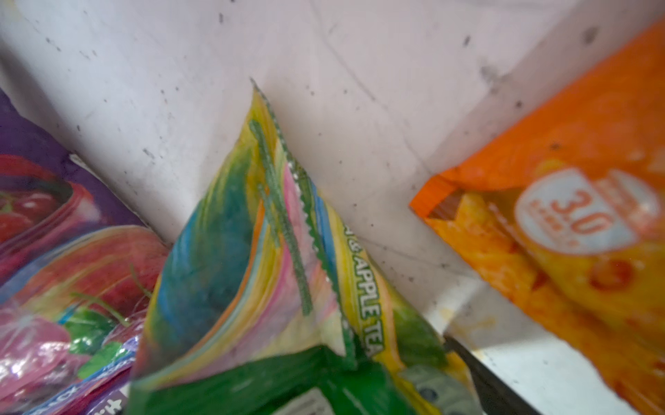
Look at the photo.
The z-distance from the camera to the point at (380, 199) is 3 in.
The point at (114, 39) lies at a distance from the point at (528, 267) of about 6 in.
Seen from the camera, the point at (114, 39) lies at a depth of 3 in.
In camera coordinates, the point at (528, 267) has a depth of 2 in.
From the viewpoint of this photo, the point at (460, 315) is 3 in away.
